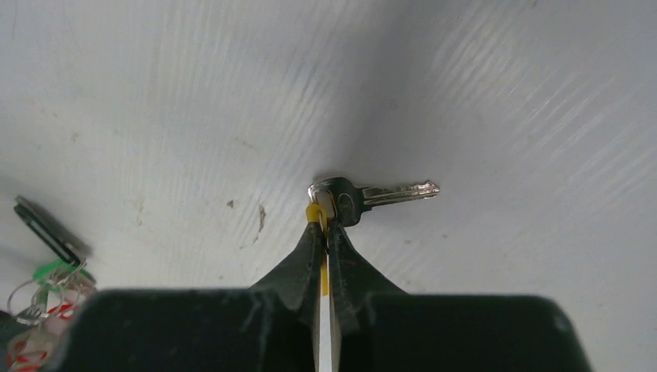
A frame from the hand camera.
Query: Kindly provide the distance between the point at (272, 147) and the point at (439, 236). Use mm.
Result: Approximately 82 mm
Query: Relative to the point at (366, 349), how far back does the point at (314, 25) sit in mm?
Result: Approximately 74 mm
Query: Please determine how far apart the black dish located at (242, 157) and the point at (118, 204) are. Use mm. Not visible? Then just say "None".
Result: None
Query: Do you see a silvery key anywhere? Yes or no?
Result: Yes
